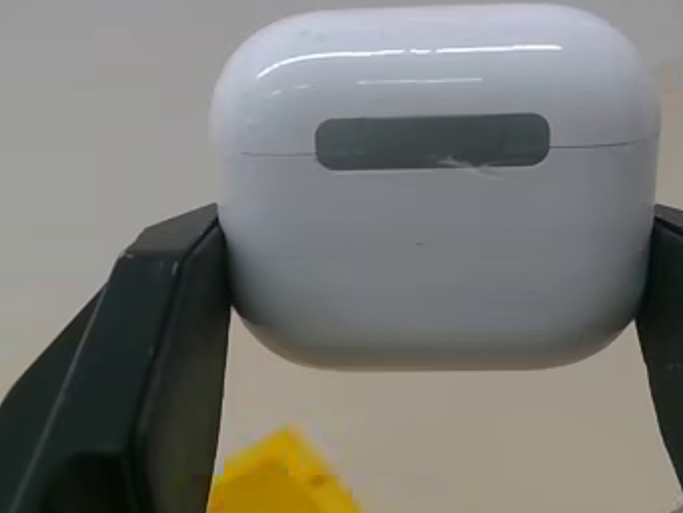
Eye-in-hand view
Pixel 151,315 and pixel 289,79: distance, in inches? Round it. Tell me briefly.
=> approx 1 inch
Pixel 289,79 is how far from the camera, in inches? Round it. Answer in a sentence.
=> Its depth is about 3 inches.
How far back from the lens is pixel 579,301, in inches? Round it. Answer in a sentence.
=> I'd estimate 3 inches.
